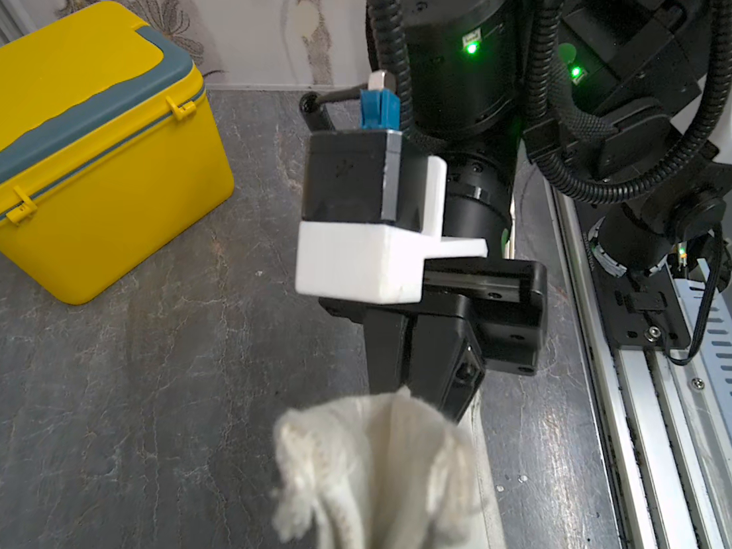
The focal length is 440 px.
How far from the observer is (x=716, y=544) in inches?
12.46

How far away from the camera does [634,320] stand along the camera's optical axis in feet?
1.23

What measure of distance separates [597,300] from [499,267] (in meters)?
0.27

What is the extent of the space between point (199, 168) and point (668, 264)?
426 mm

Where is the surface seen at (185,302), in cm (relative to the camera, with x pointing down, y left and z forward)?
(2.4, 16.1, 39.7)

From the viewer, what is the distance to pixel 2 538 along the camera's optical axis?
323 millimetres

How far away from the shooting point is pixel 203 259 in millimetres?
416

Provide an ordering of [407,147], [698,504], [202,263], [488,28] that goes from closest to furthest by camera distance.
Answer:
[407,147]
[488,28]
[698,504]
[202,263]

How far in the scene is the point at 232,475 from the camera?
0.34m

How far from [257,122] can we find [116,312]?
248 millimetres

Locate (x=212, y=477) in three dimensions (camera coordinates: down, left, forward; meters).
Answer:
(0.144, 0.116, 0.338)

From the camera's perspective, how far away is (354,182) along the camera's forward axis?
0.12 m

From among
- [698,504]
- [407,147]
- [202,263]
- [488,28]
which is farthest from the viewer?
[202,263]

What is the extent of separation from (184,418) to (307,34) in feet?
1.44

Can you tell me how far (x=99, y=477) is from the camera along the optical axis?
338 millimetres

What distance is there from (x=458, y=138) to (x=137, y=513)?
1.095 ft

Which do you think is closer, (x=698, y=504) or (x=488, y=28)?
(x=488, y=28)

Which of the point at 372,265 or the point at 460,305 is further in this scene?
the point at 460,305

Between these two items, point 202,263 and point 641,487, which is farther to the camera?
point 202,263

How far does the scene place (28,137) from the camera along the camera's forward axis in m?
0.32

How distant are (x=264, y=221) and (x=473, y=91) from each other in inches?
12.00

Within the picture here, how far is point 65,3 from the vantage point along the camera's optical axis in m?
0.54

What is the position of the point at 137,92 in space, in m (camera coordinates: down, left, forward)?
(-0.131, 0.175, 0.339)
